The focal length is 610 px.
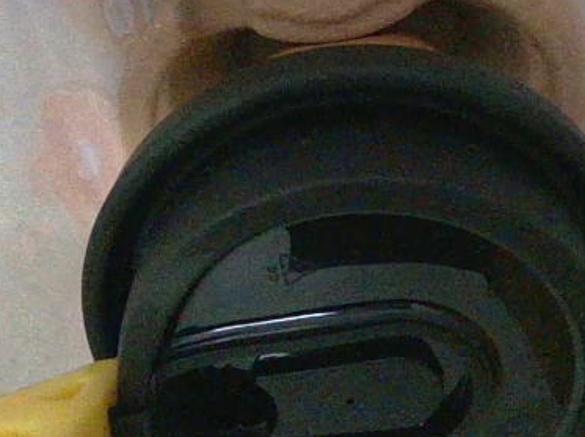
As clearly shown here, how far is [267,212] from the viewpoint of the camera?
0.077 m

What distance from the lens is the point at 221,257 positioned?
0.081 m

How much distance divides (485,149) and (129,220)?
0.175 feet

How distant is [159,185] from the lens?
9.3 centimetres

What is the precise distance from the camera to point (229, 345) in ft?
0.289

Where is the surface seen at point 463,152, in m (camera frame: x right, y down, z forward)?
(0.023, -0.009, 0.080)

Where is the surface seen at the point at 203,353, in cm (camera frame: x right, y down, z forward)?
(-1.2, 1.8, 8.8)

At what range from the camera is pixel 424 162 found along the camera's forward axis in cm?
7.7

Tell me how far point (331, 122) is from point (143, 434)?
0.168 ft

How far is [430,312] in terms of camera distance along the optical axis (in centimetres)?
8.4

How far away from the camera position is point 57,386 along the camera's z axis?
0.289 feet

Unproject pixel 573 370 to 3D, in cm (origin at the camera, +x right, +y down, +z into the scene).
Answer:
(4.0, 2.2, 8.5)

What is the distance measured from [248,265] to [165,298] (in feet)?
0.039

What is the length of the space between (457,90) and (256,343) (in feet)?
0.147

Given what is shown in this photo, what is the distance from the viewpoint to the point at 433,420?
95mm

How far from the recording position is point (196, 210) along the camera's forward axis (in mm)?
82

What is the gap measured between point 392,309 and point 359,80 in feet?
0.103

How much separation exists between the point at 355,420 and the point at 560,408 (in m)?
0.030
